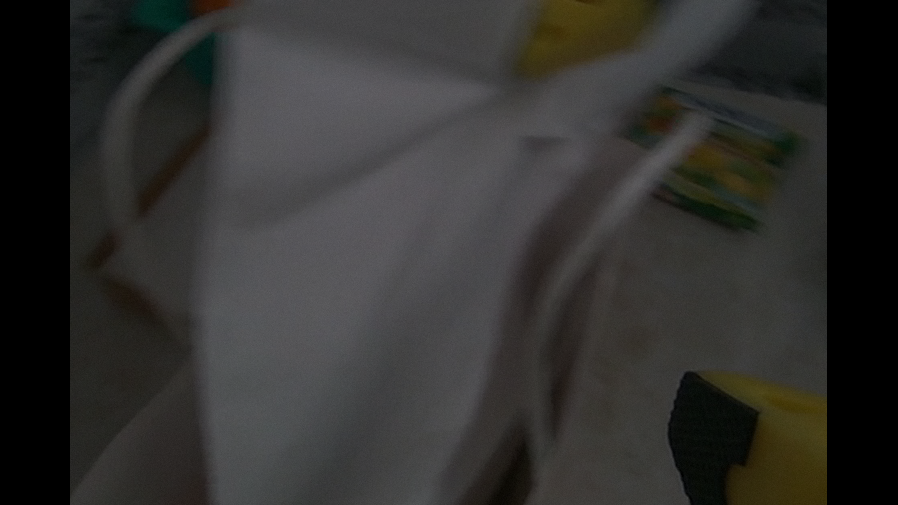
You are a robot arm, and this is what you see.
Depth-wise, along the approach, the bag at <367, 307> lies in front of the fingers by 2 inches.
